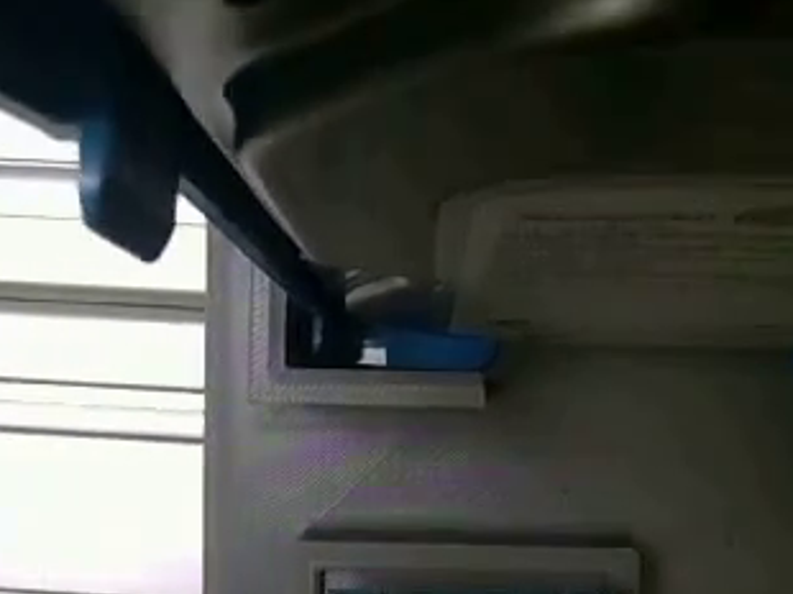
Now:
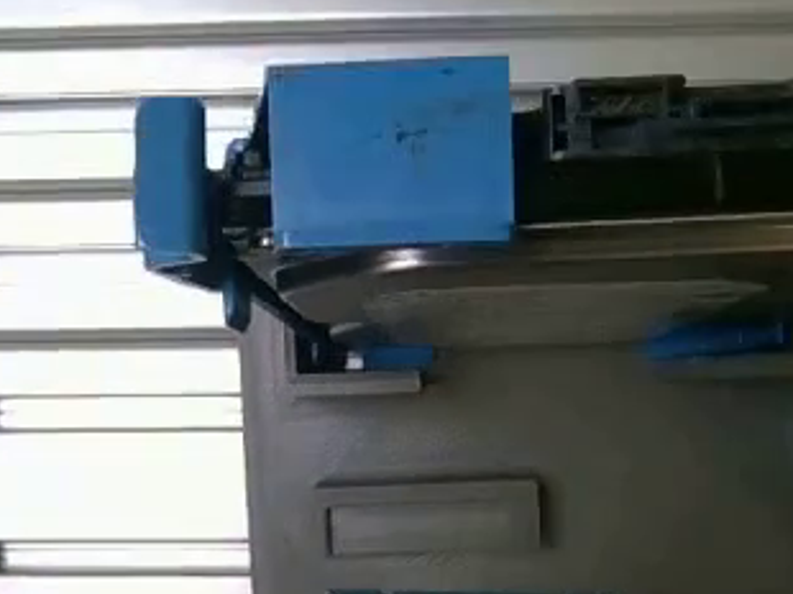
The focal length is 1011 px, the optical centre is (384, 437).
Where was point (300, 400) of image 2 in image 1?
[290, 407]
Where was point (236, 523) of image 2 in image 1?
[183, 576]
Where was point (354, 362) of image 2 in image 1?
[373, 354]
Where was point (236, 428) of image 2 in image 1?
[194, 439]
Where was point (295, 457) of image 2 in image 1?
[277, 488]
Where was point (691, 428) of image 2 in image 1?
out of view
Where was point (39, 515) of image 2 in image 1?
out of view
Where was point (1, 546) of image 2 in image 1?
out of view
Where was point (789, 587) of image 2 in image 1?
out of view
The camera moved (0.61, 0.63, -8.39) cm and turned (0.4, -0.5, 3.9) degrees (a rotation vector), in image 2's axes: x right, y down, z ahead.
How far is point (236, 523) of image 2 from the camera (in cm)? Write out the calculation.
Same point in image 1: (183, 576)
Lens distortion: small
Corrected for the turn = (183, 576) rotated by (-0.4, 0.5, -3.9) degrees = (202, 596)
Parallax in y = 596 - 523 = 73 px
Pixels from centre = 596 - 437 = 159 px
Depth = (focal length * move down - pixels from centre * move ahead) / parallax = (1011 * 0.63 - 159 * (-8.39)) / 73 = (636.93 - (-1334.01)) / 73 = 1970.94 / 73 = 27.0 cm
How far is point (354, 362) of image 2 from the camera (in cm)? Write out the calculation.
Same point in image 1: (373, 354)
Lens distortion: small
Corrected for the turn = (373, 354) rotated by (-0.4, 0.5, -3.9) degrees = (376, 362)
Parallax in x = 376 - 354 = 22 px
Pixels from centre = 376 - 384 = -8 px
Depth = (focal length * move right - pixels from centre * move ahead) / parallax = (1011 * 0.61 - (-8) * (-8.39)) / 22 = (616.71 - 67.12) / 22 = 549.59 / 22 = 25.0 cm
